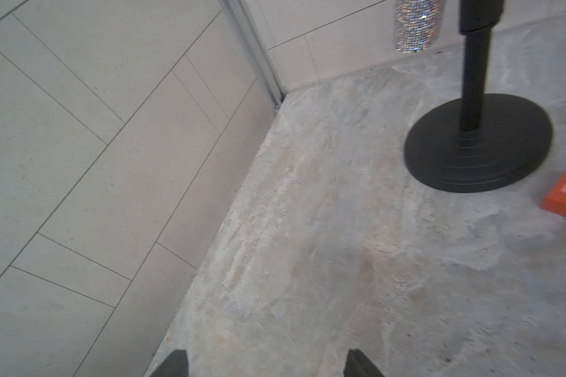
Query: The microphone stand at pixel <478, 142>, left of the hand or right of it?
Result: right
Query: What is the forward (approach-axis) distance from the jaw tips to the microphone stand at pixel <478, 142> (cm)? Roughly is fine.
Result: about 19 cm
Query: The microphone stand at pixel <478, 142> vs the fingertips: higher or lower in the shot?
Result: higher
